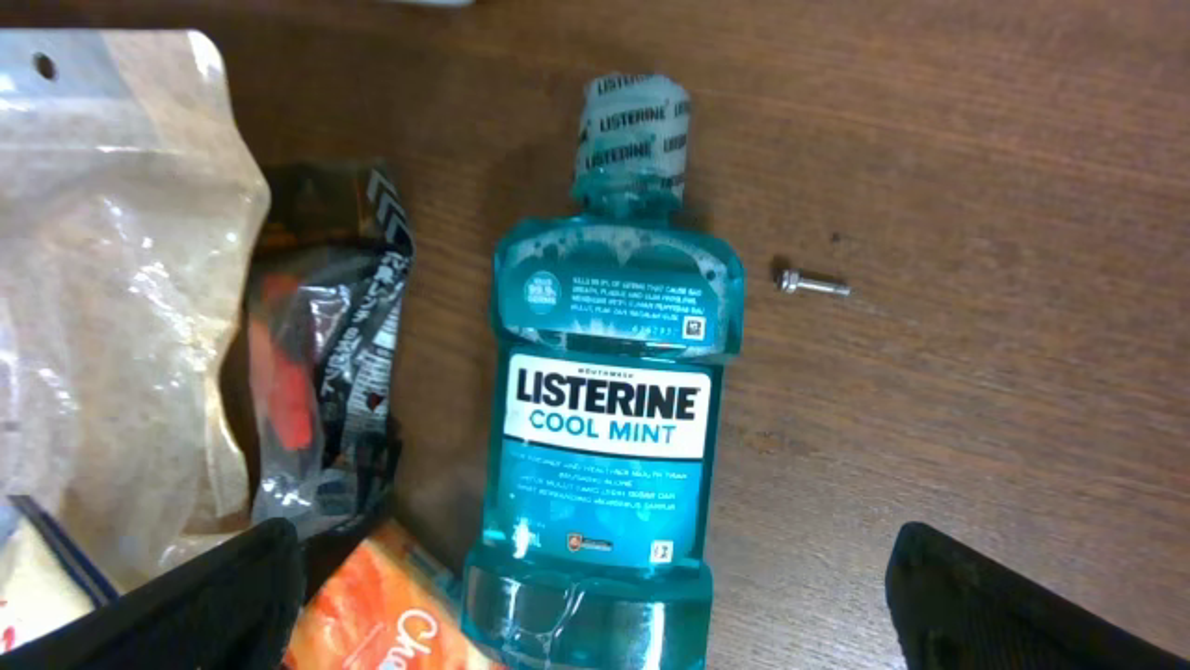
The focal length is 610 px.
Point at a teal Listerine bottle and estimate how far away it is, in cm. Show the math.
Pixel: (618, 289)
Opposite edges: (498, 363), (722, 384)
Size in the image = √((722 − 498)² + (384 − 363)²) = 225 px
Real size ≈ 6.6 cm
Distance from the camera = focal length × real size / size in the image = 610 × 6.6 / 225 = 17.9 cm
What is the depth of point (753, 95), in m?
0.197
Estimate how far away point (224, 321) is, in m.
0.197
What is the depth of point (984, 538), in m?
0.193
